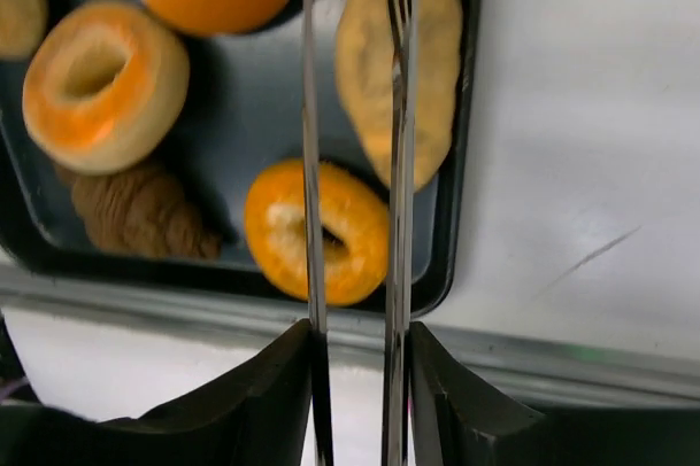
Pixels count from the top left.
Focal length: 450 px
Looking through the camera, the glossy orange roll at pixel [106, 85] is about 0.256m away.
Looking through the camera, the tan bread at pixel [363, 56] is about 0.212m away.
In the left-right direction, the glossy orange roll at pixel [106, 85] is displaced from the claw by 0.151m to the left.
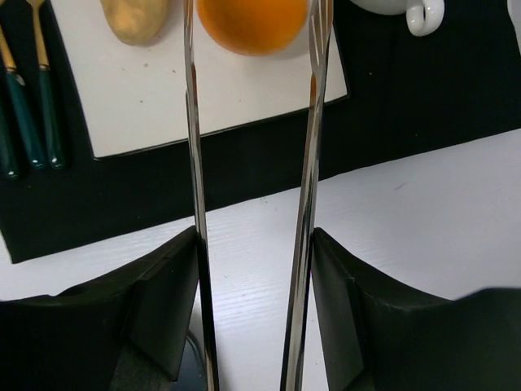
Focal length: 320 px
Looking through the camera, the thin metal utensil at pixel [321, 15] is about 0.235m away.
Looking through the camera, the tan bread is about 0.229m away.
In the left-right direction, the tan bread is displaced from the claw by 0.091m to the left.
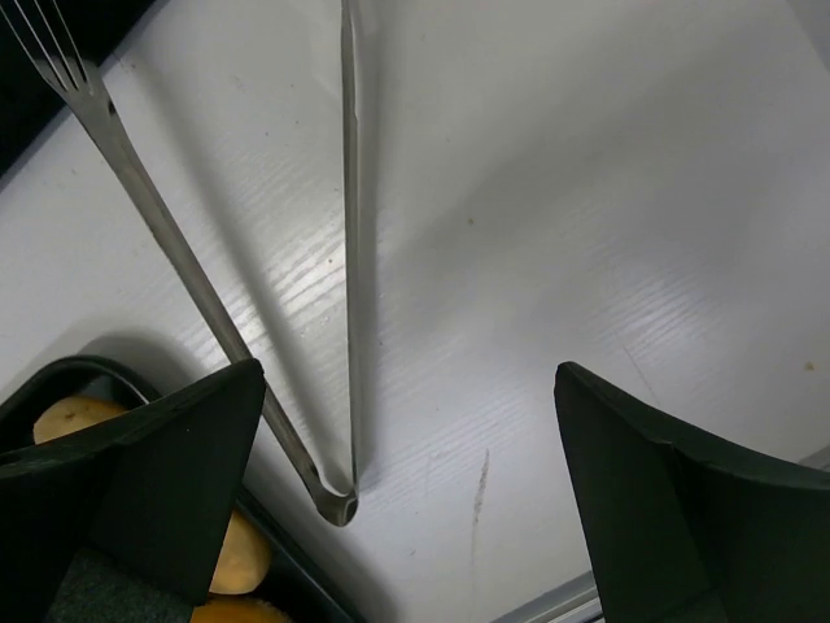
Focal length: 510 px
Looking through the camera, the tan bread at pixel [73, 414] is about 0.230m away.
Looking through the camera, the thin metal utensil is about 0.212m away.
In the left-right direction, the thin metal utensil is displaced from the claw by 0.156m to the left.
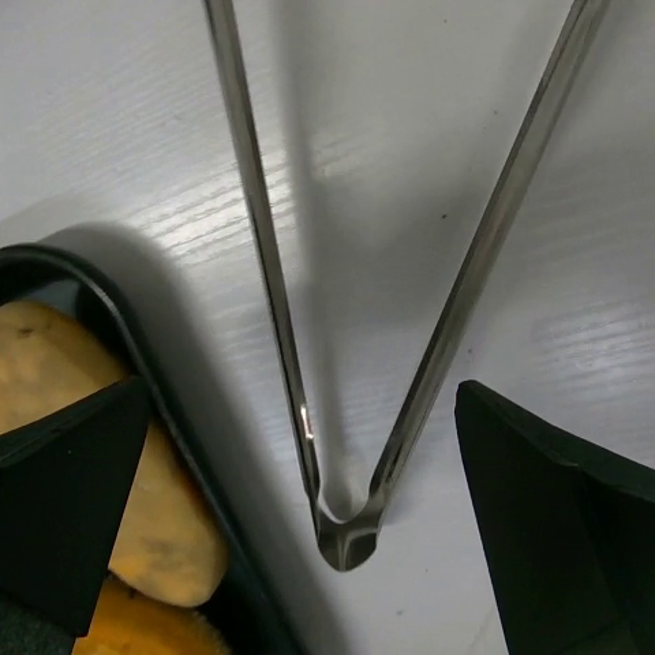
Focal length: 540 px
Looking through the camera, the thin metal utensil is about 0.207m away.
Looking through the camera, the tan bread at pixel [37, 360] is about 0.169m away.
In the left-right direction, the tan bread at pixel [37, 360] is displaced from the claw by 0.084m to the left.
